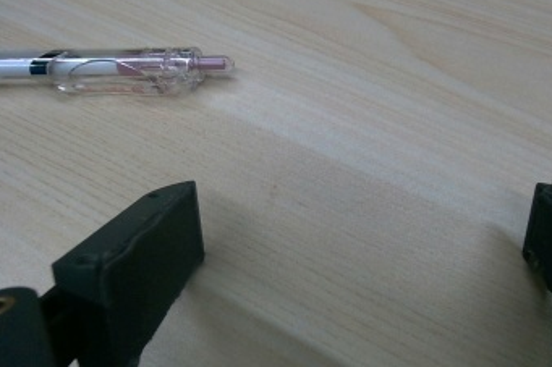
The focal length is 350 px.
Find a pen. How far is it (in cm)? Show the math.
Location: (151, 71)
Edges: (111, 50), (111, 92)
Size in pixels = 92 - 50 = 42 px
Physical size ≈ 1.4 cm
Depth = focal length * physical size / size in pixels = 350 * 1.4 / 42 = 11.7 cm
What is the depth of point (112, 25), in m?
0.140
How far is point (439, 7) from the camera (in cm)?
14.5
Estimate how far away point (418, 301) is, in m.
0.092
